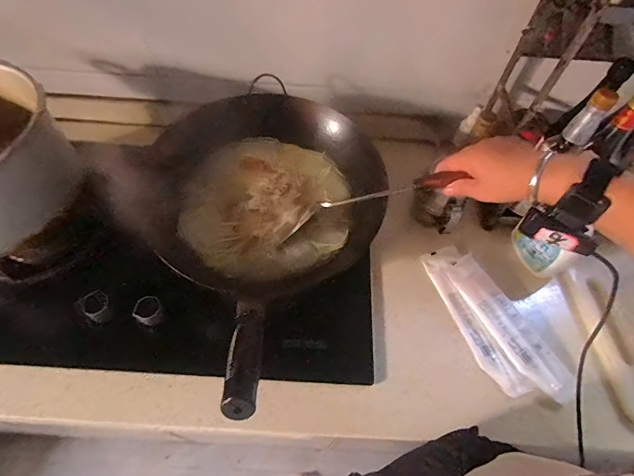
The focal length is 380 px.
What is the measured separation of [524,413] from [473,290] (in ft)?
0.604

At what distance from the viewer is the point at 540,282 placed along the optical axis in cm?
65.1

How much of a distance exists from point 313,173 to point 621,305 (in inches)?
21.66

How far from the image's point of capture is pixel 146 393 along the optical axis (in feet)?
1.735

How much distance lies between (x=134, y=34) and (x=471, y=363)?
788mm

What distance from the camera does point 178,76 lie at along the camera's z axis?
72.9 centimetres

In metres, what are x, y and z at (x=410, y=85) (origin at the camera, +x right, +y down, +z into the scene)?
(0.185, -0.301, 0.749)

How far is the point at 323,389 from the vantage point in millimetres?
541

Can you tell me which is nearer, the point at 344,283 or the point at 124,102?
the point at 344,283

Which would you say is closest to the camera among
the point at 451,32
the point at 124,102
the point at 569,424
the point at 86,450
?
the point at 569,424

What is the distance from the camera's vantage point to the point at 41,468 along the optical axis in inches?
46.69

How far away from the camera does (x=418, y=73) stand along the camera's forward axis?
2.389 ft

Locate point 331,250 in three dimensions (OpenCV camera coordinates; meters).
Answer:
(0.021, 0.018, 0.565)

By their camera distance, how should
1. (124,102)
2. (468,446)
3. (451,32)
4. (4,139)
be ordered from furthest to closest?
(124,102), (451,32), (4,139), (468,446)

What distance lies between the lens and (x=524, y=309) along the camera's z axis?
2.006 ft

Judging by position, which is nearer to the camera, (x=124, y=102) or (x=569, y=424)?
(x=569, y=424)

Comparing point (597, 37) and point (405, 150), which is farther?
point (405, 150)

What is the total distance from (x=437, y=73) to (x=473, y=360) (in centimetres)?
52.3

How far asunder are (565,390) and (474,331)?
141 mm

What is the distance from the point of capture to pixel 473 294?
1.993 feet

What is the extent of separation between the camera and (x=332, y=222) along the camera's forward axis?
0.577 metres

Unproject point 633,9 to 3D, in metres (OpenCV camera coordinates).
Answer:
(0.382, -0.275, 0.456)

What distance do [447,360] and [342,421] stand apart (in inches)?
7.30
